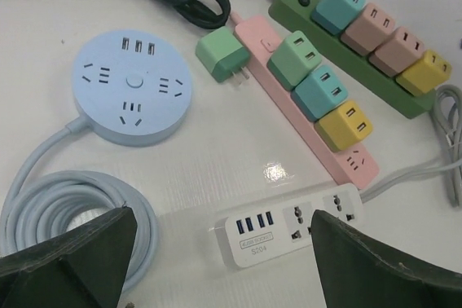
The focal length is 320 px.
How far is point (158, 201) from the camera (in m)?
0.30
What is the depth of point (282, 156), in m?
0.36
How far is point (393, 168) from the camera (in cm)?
40.9
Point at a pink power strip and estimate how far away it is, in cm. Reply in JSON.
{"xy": [353, 165], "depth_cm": 35.4}
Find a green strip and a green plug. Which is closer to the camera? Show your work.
Green strip: at (286, 9), depth ≈ 37.9 cm
Green plug: at (221, 51), depth ≈ 33.3 cm
Comparison: 33.3 < 37.9
Answer: green plug
